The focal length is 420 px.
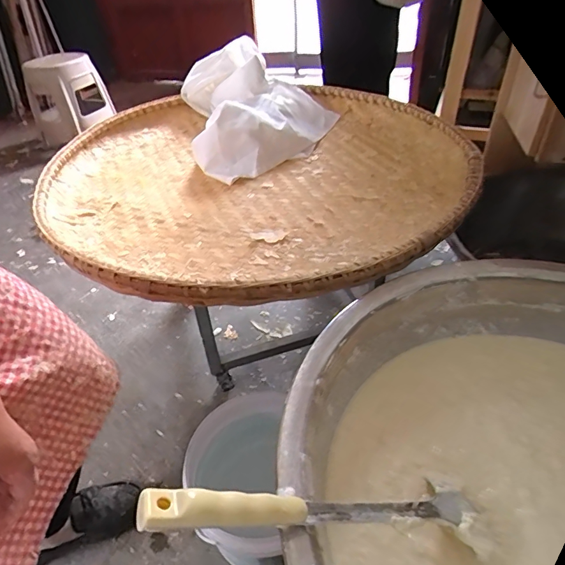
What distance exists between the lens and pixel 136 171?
35.05 inches

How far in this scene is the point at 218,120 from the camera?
0.84 meters

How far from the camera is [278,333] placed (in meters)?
1.02

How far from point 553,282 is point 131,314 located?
3.103 feet

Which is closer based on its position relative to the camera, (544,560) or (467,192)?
(544,560)

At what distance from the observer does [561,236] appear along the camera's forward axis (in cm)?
109.4

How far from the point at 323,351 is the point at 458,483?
0.20 metres

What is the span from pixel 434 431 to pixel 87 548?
59.9 centimetres

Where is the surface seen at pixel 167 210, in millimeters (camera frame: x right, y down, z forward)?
(-209, -131, 764)

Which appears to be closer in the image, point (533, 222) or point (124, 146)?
point (124, 146)

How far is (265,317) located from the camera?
1066 mm

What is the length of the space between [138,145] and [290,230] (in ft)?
1.73

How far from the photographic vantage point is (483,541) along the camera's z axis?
0.38 m

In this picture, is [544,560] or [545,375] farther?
[545,375]

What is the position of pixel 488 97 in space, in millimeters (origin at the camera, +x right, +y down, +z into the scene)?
(667, -599, 1368)

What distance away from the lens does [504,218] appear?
1158mm

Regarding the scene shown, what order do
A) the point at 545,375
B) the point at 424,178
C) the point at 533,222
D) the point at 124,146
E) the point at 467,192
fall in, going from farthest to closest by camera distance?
the point at 533,222
the point at 124,146
the point at 424,178
the point at 467,192
the point at 545,375

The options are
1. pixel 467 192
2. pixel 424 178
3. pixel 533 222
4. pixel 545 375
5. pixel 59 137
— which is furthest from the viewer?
pixel 59 137

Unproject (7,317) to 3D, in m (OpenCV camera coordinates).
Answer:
(-0.274, 0.035, 0.421)

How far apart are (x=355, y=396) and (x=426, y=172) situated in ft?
1.56

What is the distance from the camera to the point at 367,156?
2.758 feet

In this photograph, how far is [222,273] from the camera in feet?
2.03

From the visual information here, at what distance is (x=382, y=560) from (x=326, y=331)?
226mm
